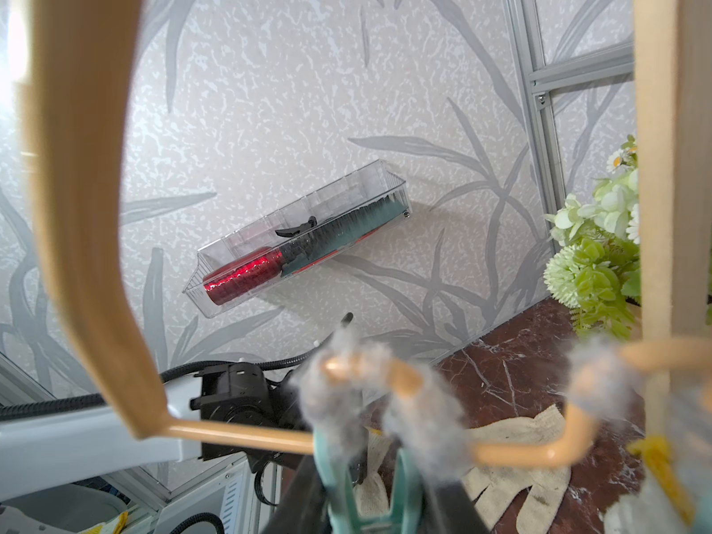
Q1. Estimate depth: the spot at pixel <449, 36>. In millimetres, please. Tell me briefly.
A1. 487 millimetres, roughly.

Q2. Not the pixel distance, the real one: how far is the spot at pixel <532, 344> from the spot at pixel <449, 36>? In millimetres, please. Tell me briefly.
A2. Straight line: 523 millimetres.

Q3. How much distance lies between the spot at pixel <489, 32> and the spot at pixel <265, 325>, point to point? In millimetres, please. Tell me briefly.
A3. I'd say 630 millimetres.

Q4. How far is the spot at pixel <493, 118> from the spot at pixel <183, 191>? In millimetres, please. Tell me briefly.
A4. They're about 550 millimetres apart.

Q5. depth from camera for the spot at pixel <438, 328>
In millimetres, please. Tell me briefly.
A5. It's 674 millimetres away.

